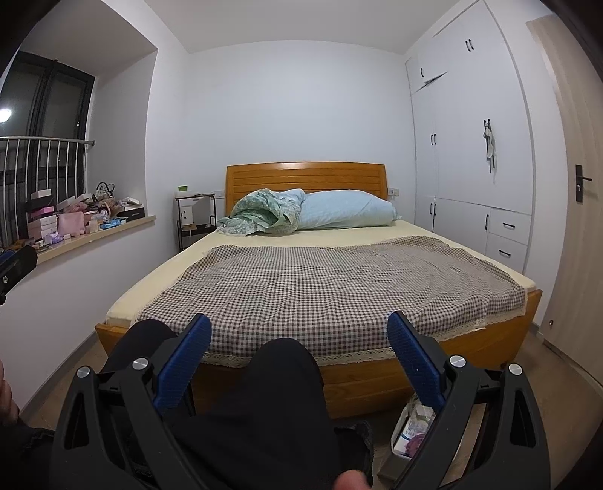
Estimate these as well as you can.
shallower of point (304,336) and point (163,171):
Point (304,336)
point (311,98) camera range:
2.24 m
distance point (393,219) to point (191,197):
1.93 m
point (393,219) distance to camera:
1.87 m
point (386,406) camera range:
0.61 m
